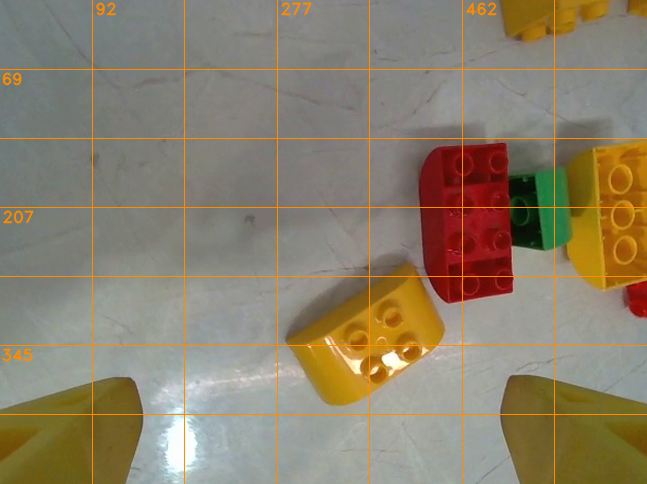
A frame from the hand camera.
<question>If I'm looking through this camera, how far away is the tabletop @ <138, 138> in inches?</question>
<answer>6.2 in</answer>
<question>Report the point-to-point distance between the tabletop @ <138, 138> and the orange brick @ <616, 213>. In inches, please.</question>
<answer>8.2 in</answer>
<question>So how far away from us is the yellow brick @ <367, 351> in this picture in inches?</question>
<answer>6.6 in</answer>
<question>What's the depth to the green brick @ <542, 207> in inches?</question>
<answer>6.7 in</answer>
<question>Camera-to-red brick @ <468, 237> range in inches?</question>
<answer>6.8 in</answer>
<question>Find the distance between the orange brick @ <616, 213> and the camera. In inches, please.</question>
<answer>7.7 in</answer>
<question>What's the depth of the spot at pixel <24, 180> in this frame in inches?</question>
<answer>5.8 in</answer>
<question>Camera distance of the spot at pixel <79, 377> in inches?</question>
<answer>6.3 in</answer>
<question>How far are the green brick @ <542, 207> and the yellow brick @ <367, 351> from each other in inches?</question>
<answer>3.5 in</answer>
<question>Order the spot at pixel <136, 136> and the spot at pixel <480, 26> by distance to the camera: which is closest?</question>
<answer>the spot at pixel <136, 136></answer>
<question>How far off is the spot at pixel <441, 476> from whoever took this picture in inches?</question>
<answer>8.1 in</answer>
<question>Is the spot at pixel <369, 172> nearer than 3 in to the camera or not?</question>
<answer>no</answer>
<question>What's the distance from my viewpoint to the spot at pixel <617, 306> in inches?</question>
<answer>8.8 in</answer>
